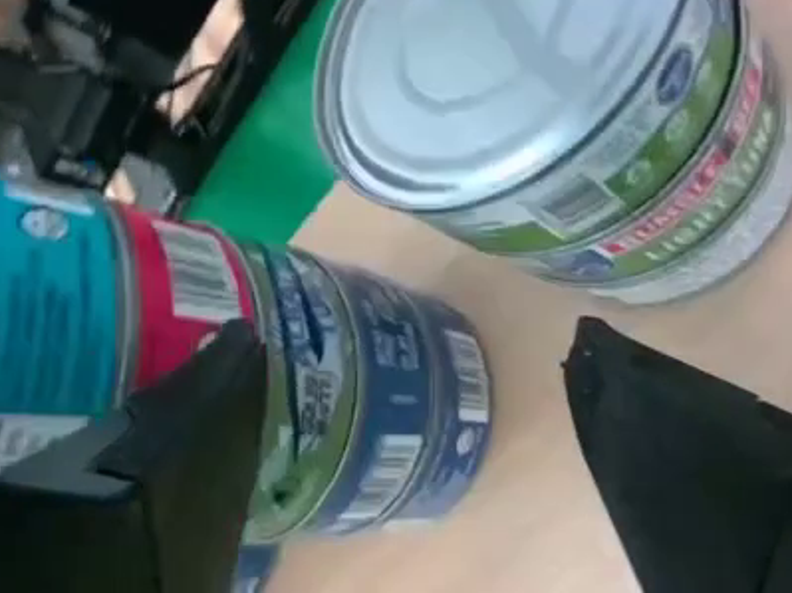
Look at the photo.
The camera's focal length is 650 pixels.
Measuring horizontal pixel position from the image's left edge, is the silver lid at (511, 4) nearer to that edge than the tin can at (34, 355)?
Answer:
No
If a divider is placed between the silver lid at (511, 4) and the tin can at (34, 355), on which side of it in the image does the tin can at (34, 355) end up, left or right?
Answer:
Left
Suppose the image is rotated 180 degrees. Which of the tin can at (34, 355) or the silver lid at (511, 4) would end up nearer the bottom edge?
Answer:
The silver lid
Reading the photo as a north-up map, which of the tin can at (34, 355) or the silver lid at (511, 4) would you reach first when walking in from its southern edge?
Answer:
The tin can
